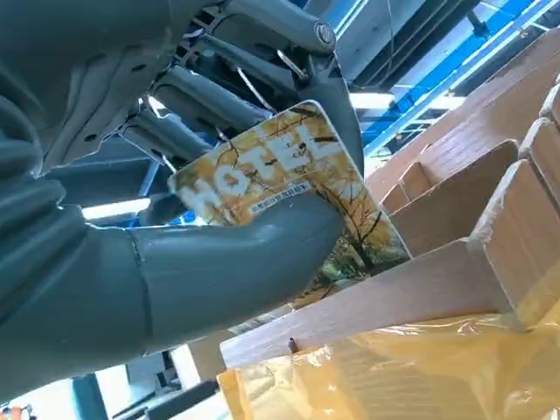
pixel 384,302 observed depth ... 0.090 m
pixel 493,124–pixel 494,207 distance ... 0.127 m
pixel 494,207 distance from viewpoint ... 0.068 m
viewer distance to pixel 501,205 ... 0.068 m
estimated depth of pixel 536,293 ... 0.062 m
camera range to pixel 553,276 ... 0.066 m
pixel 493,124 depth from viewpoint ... 0.171 m
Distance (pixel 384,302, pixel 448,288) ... 0.021 m
